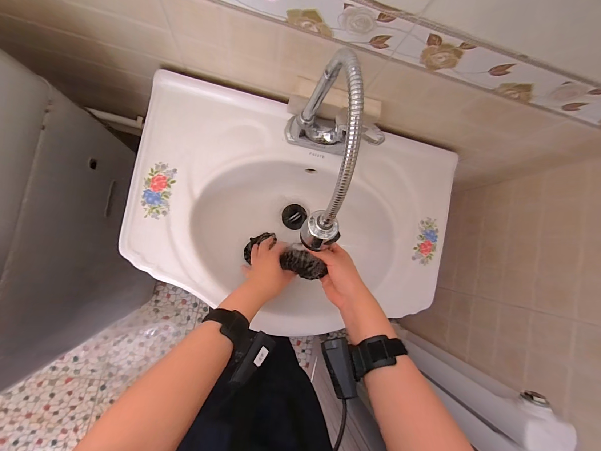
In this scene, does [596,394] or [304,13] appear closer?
[304,13]

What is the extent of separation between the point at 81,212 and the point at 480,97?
0.725 metres

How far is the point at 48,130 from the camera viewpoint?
1.327 feet

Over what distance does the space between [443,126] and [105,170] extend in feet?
2.248

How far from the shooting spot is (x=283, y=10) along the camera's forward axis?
323 millimetres

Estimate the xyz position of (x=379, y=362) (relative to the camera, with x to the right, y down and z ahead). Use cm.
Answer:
(9.7, 16.9, 33.5)

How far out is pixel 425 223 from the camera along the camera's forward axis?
1.844ft

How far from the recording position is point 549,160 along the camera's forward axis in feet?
1.946

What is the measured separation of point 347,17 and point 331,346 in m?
0.401

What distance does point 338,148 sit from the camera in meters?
0.499

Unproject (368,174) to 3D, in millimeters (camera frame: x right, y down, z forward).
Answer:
(137, -103, 546)

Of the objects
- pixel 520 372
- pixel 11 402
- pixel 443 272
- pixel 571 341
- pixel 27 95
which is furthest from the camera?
pixel 11 402

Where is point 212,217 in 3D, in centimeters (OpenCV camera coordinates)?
(-16.4, -1.4, 50.7)

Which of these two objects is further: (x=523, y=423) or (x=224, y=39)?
(x=523, y=423)

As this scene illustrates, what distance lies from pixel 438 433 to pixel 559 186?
58.7 centimetres

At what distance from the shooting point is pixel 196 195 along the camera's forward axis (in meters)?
0.487

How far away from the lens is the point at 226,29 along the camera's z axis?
0.379 m

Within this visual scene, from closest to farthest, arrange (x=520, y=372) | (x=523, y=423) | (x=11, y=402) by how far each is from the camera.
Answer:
(x=523, y=423) → (x=520, y=372) → (x=11, y=402)

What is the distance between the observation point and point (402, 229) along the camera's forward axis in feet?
1.828

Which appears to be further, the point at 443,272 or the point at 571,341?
the point at 443,272

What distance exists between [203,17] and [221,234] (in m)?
0.341

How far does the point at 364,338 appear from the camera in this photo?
0.355 metres

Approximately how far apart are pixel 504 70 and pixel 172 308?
122.7cm
